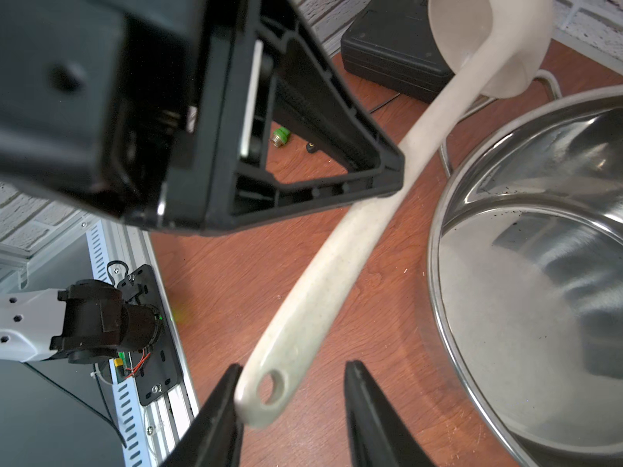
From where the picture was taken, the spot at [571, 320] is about 0.286m away.
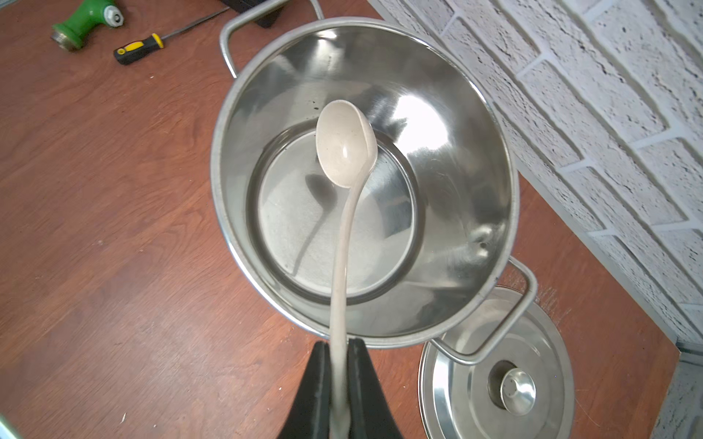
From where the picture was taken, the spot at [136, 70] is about 0.338m away.
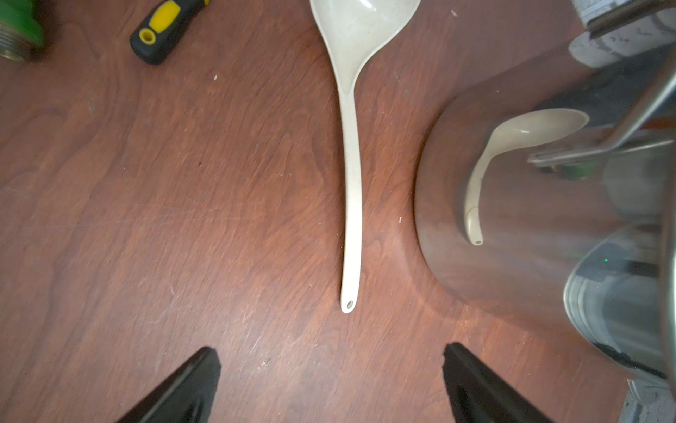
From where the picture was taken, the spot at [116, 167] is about 0.158m away.
